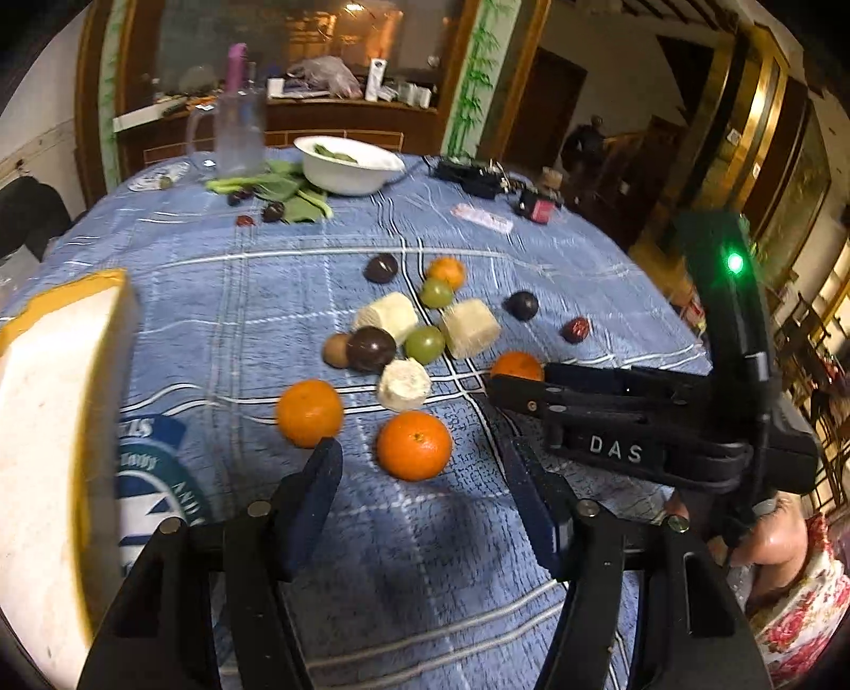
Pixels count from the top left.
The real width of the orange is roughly 3.6 cm.
